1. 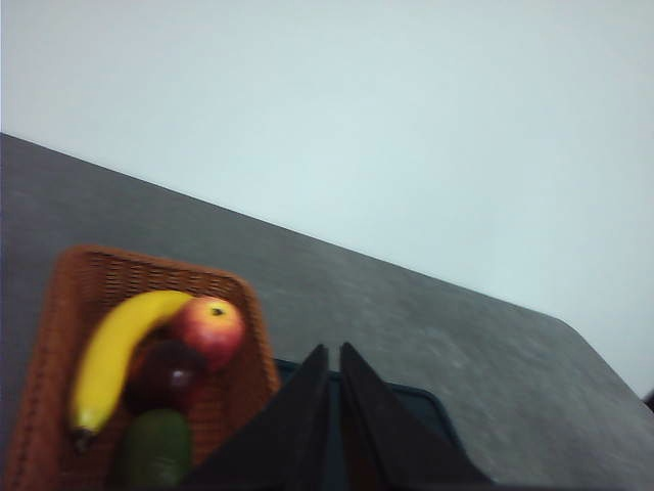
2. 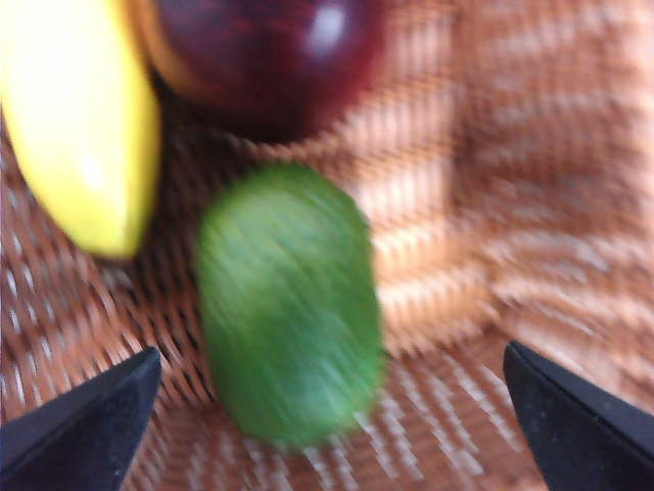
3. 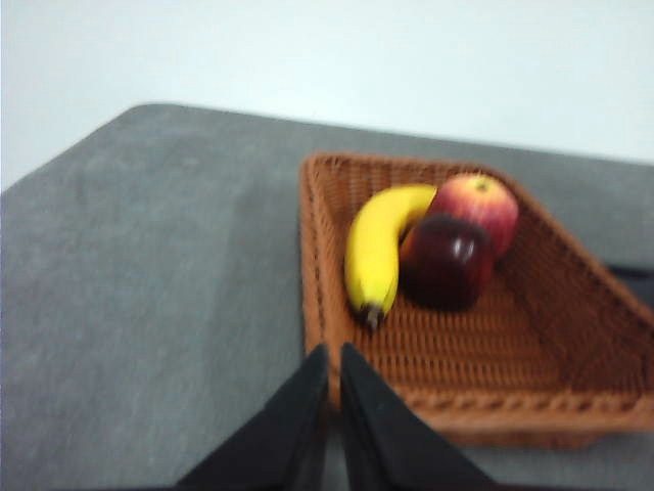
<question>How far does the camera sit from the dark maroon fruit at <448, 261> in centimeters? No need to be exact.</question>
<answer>31</answer>
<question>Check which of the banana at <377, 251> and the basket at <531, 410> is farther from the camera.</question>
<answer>banana</answer>
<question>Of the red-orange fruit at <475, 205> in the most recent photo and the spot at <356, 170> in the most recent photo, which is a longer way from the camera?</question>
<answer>spot at <356, 170> in the most recent photo</answer>
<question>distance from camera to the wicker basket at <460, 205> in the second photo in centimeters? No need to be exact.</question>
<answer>18</answer>
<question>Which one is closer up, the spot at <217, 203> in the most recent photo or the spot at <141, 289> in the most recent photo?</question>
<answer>spot at <141, 289> in the most recent photo</answer>
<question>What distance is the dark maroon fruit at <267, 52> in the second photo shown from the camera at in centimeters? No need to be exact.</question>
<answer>11</answer>
